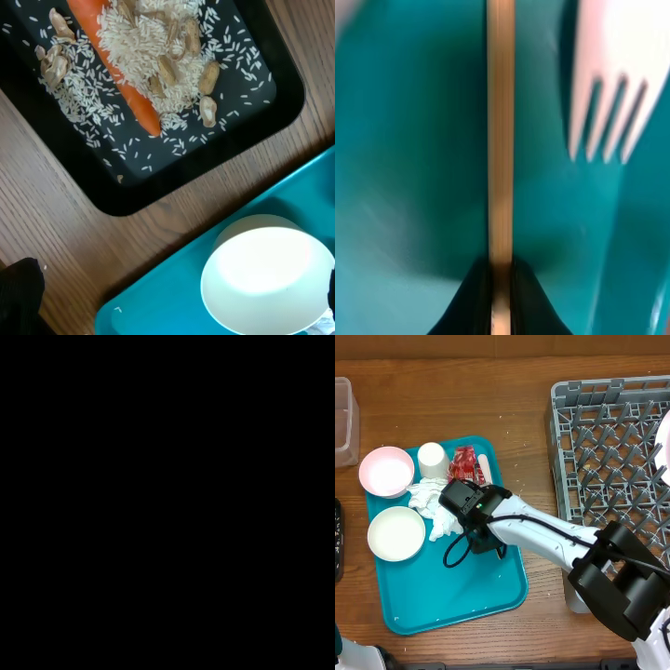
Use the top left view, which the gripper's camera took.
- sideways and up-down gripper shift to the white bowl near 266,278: 3.2 inches right, 6.5 inches down
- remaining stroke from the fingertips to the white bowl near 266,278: 6.2 inches
